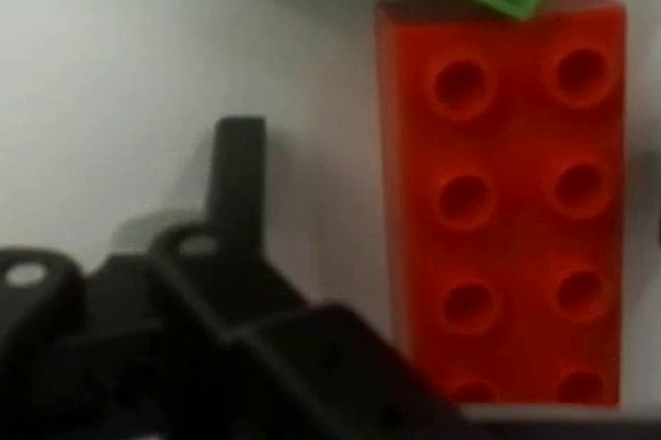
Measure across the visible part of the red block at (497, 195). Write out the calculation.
Physical size ≈ 3.4 cm
Endpoints: (387, 195), (624, 195)
Size in the image = 624 - 387 = 237 px
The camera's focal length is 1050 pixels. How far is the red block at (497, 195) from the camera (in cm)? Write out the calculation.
Depth = focal length · physical size / size in the image = 1050 · 3.4 / 237 = 15.1 cm
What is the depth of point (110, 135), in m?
0.17
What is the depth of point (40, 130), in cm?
16.6
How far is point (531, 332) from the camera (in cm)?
15.6
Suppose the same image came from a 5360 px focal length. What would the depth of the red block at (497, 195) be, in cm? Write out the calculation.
Depth = focal length · physical size / size in the image = 5360 · 3.4 / 237 = 76.9 cm
